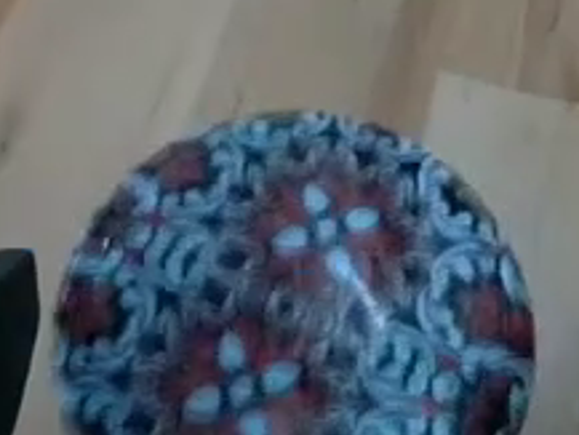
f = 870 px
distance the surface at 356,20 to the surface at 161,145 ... 45 millimetres
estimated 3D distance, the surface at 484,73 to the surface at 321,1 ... 35 millimetres
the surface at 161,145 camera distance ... 157 millimetres
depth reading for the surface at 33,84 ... 162 millimetres
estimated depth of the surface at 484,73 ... 161 millimetres
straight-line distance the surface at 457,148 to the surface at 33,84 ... 80 millimetres
